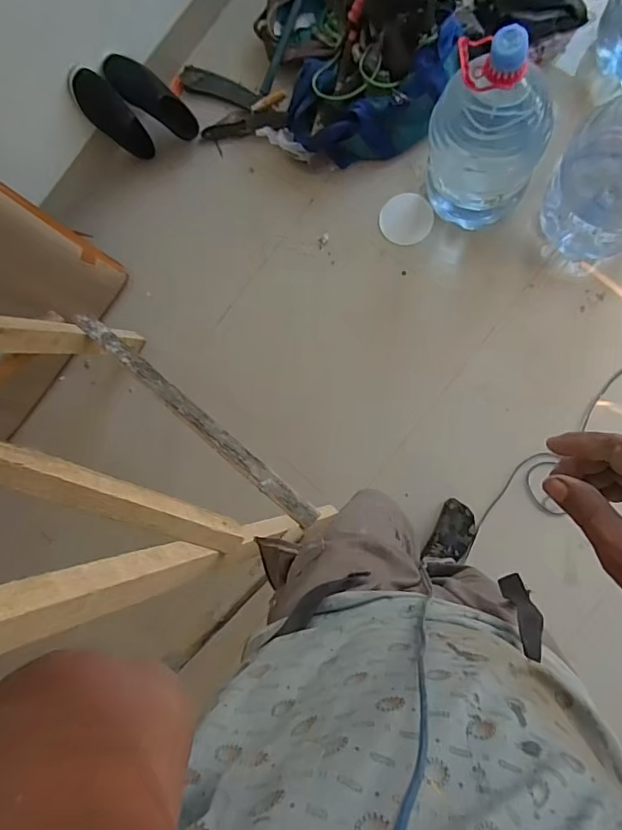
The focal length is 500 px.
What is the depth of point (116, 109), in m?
1.275
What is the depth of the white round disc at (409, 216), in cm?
132.2
